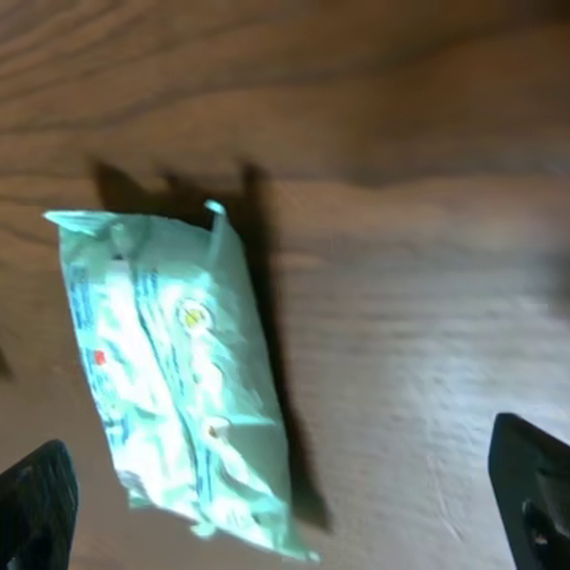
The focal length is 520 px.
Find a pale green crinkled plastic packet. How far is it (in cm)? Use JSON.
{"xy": [159, 284], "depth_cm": 14.5}
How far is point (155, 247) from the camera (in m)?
0.15
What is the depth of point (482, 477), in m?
0.09
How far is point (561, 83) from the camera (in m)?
0.10
